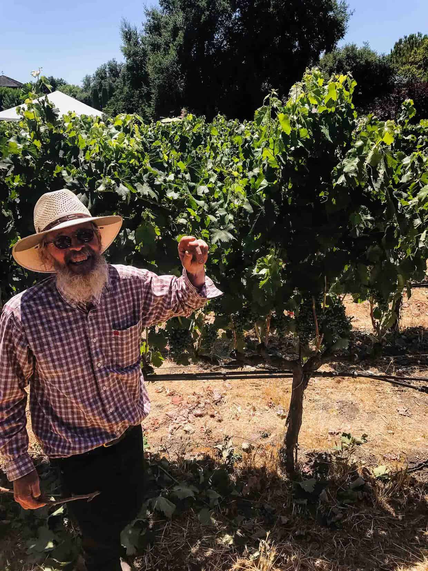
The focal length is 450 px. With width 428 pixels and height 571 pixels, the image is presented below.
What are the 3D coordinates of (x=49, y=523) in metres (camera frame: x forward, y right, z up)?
(2.59, -0.95, -1.37)

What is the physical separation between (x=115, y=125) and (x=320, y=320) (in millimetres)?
2430

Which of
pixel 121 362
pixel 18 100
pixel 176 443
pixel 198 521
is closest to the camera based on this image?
pixel 121 362

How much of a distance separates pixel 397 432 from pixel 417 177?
2.00m

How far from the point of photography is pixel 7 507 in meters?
2.74

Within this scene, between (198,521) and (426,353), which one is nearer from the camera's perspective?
(198,521)

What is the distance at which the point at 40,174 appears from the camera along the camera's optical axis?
2.75m

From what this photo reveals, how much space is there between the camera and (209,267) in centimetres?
264

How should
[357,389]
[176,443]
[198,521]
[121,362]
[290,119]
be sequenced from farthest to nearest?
[357,389], [176,443], [198,521], [290,119], [121,362]

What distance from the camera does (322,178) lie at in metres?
2.31

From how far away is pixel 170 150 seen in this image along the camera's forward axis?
3.33 meters

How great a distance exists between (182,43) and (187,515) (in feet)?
72.6

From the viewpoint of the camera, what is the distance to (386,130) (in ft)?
6.62

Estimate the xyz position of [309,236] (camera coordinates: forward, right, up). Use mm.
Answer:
(2355, 500, 255)

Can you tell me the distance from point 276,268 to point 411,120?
13223mm

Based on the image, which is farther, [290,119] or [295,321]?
[295,321]

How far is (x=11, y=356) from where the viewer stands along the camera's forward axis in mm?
1580

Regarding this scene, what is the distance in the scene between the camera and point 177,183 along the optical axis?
271cm

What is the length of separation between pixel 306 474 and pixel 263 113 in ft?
7.54

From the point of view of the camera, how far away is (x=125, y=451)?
73.5 inches

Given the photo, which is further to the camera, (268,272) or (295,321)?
(295,321)

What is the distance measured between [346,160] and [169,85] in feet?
70.7

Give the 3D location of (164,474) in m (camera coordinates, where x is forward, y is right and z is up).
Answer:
(2.99, -0.33, -1.26)
